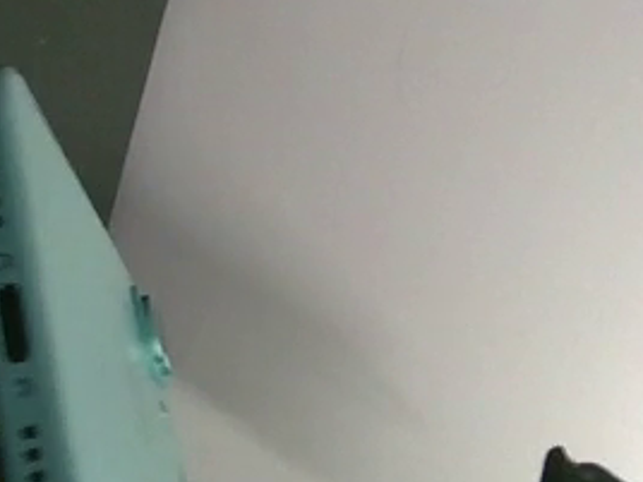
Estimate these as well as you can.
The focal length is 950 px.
### The surface at <481, 368> closer than 50 inches to the lens?
A. No B. Yes
B. Yes

### Roughly how far is the surface at <473, 157> from the surface at <243, 135> in the actual scene?
A. 17 inches B. 4 inches C. 35 inches D. 8 inches
D. 8 inches

### So how far away from us is the surface at <473, 157> in this picture?
A. 32 inches B. 46 inches
A. 32 inches

